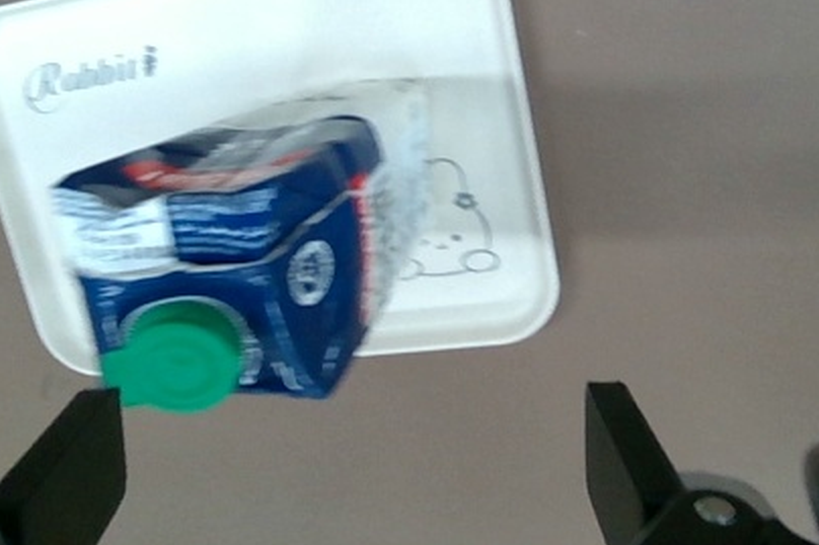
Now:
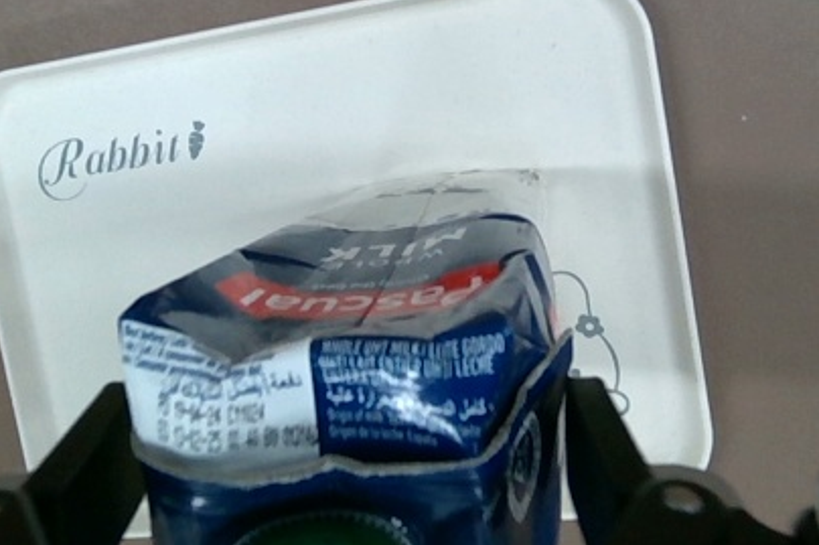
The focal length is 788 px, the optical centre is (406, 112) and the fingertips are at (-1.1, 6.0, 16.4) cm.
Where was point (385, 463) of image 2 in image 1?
[208, 265]
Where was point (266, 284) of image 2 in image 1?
[165, 167]
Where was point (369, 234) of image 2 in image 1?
[254, 132]
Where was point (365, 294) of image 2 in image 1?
[229, 172]
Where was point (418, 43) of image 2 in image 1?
out of view
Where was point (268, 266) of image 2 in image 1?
[172, 156]
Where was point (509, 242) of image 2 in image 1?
[333, 134]
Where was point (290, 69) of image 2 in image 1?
[220, 2]
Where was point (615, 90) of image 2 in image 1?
[477, 13]
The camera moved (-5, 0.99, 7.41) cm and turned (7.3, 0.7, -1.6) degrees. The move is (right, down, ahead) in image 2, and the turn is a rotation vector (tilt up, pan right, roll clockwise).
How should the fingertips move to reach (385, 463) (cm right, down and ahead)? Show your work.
Match in image 1: (208, 265)
Lens distortion: small
Without the rotation = (208, 265) rotated by (-7.3, -0.7, 1.6) degrees = (185, 367)
Shift in x = 185 - 385 = -200 px
Pixels from centre = 185 - 406 = -221 px
Depth = (focal length * move right - pixels from centre * move ahead) / shift = (788 * (-5) - (-221) * 7.41) / (-200) = (-3940 - (-1637.61)) / (-200) = -2302.39 / (-200) = 11.5 cm
Right of the camera = (x - centre x) * depth / focal length = (385 - 406) * 11.5 / 788 = -0.3 cm
Down from the camera = (y - centre y) * depth / focal length = (463 - 112) * 11.5 / 788 = 5.1 cm
Offset = (right, down, depth) - fingertips = (-0.3, 5.1, 11.5) - (-1.1, 6.0, 16.4) = (0.8, -0.9, -4.9) cm
Would the fingertips close on that exact spot? maybe
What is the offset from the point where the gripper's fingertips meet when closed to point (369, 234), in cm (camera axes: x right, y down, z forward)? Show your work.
Match in image 1: (254, 132)
Lens distortion: small
Without the rotation = (254, 132) rotated by (-7.3, -0.7, 1.6) degrees = (240, 229)
Shift in x = 240 - 369 = -129 px
Pixels from centre = 240 - 406 = -166 px
Depth = (focal length * move right - pixels from centre * move ahead) / shift = (788 * (-5) - (-166) * 7.41) / (-129) = (-3940 - (-1230.06)) / (-129) = -2709.94 / (-129) = 21.0 cm
Right of the camera = (x - centre x) * depth / focal length = (369 - 406) * 21.0 / 788 = -1.0 cm
Down from the camera = (y - centre y) * depth / focal length = (234 - 112) * 21.0 / 788 = 3.3 cm
Offset = (right, down, depth) - fingertips = (-1.0, 3.3, 21.0) - (-1.1, 6.0, 16.4) = (0.1, -2.7, 4.6) cm
Would the fingertips close on that exact spot? no
